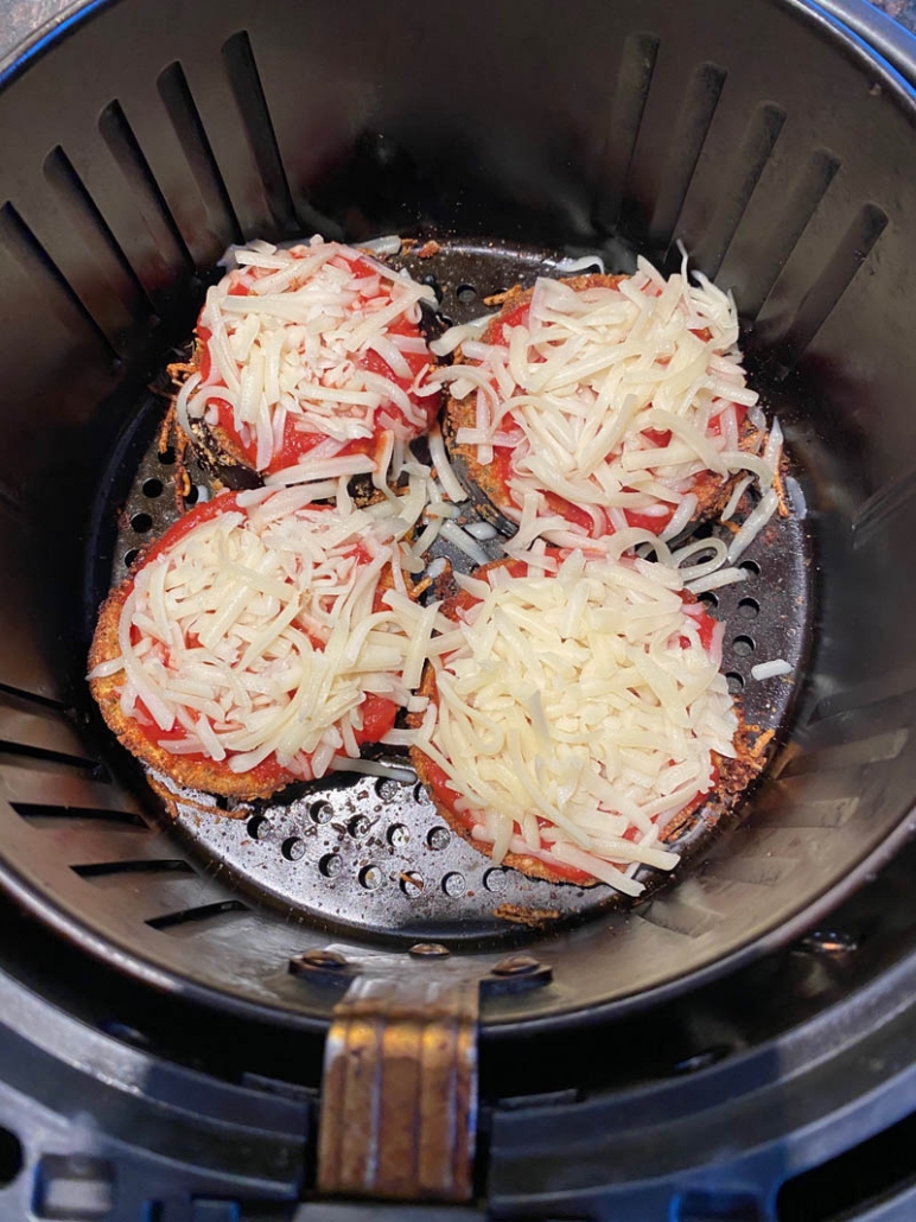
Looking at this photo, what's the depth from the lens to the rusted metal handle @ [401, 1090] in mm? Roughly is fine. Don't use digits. Two hundred thirty-six millimetres
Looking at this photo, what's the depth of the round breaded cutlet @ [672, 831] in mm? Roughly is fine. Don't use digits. Three hundred twenty-four millimetres
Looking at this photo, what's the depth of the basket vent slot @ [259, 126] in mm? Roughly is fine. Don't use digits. Three hundred thirty-four millimetres
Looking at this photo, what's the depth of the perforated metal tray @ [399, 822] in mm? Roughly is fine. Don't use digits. Three hundred forty-four millimetres
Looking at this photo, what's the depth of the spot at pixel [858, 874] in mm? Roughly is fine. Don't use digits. Two hundred fifty-two millimetres
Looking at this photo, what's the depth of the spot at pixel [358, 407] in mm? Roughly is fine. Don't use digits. Three hundred thirty-three millimetres
